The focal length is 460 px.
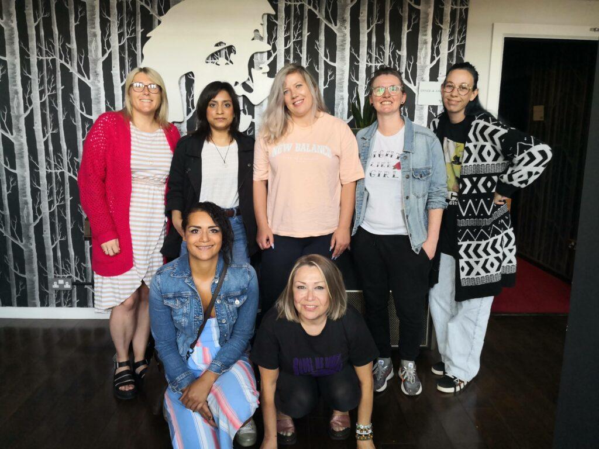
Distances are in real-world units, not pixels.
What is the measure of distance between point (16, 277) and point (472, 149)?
3362 millimetres

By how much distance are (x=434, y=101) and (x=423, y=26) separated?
1.74 feet

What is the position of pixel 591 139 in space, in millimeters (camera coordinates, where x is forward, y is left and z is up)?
(635, -400, 117)

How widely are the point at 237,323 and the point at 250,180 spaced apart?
734 mm

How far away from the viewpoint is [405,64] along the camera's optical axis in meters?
3.36

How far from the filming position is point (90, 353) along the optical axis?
9.68ft

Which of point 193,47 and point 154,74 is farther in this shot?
point 193,47

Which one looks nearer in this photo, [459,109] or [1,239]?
[459,109]

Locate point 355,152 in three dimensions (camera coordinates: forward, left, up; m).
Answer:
(2.32, -0.28, 0.36)

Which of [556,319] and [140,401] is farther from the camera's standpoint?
[556,319]

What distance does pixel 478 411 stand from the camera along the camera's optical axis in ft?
7.66

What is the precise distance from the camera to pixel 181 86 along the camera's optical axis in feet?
10.9

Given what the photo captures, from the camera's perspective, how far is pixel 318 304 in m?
1.90

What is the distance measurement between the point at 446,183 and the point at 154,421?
1.86 meters

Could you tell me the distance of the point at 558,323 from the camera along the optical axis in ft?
11.5

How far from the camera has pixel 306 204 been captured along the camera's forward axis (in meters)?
2.24

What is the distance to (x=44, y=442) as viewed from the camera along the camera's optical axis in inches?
81.6

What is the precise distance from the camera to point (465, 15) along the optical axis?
331 cm

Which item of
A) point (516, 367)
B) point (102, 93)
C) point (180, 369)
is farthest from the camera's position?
point (102, 93)

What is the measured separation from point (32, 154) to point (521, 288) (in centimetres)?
424

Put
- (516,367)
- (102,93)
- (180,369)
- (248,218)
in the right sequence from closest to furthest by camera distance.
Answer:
(180,369), (248,218), (516,367), (102,93)

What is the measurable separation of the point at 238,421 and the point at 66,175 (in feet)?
7.93

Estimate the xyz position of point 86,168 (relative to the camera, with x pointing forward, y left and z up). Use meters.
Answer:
(2.38, 1.10, 0.29)
